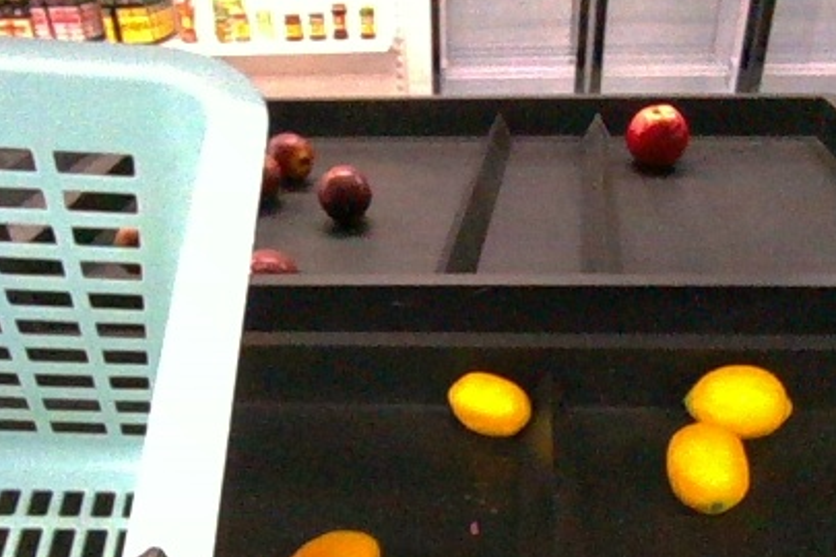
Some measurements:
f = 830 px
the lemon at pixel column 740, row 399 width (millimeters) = 82
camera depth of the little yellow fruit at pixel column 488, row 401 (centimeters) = 74
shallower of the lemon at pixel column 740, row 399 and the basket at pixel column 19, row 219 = basket
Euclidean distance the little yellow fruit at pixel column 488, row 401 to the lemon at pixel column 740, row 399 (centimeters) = 22
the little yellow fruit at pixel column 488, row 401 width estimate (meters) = 0.07
